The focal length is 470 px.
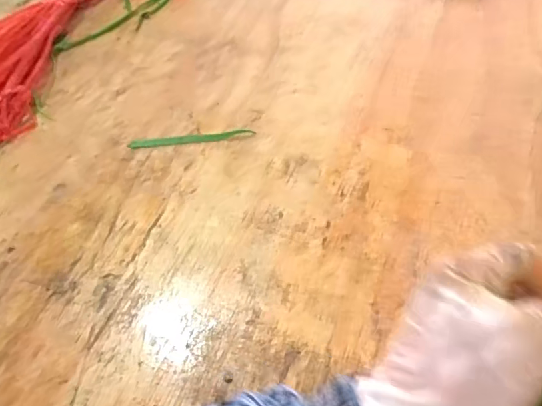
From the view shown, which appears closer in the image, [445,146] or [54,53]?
[445,146]

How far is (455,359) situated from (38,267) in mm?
283

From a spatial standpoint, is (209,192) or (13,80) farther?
(13,80)

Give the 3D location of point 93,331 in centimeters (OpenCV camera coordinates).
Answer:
(-11.7, 8.5, 30.5)

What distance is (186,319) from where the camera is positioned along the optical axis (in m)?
0.302

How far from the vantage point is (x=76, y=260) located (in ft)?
1.093

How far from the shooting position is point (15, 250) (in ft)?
1.106

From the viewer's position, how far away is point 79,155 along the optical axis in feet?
1.232

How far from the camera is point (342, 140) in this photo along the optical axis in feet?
1.214

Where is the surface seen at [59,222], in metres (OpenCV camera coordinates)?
(-0.159, 0.015, 0.349)

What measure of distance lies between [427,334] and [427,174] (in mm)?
183

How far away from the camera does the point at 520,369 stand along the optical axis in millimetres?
171

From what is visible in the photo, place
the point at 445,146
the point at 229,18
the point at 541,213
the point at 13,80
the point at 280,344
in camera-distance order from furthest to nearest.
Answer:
the point at 229,18 > the point at 13,80 > the point at 445,146 > the point at 541,213 > the point at 280,344

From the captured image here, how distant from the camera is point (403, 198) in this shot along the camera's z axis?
13.29 inches

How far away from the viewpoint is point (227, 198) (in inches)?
13.80

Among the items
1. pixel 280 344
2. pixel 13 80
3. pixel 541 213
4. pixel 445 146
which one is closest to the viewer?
pixel 280 344

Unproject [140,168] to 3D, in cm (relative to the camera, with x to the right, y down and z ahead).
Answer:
(-10.4, -2.7, 37.3)

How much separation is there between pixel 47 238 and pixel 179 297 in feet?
0.378

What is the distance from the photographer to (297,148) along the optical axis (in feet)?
1.210

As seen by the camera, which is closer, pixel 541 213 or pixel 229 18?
pixel 541 213

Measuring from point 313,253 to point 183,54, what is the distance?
23.6 centimetres

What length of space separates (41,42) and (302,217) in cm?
30.3

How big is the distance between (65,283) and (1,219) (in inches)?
3.25
